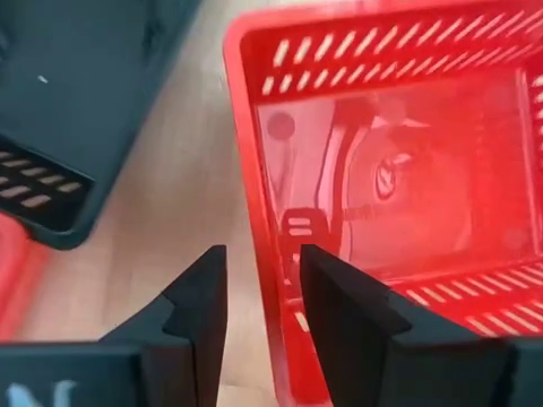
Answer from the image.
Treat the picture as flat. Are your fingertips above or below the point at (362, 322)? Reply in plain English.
In the picture, the fingertips are above the point at (362, 322).
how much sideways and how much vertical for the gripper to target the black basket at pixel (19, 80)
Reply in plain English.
To aim the arm at the black basket at pixel (19, 80), jog it 3.8 inches left and 2.0 inches up.
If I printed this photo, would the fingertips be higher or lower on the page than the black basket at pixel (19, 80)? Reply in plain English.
In the photo, the fingertips appear lower than the black basket at pixel (19, 80).
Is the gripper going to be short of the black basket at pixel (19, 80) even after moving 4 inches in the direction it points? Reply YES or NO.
NO
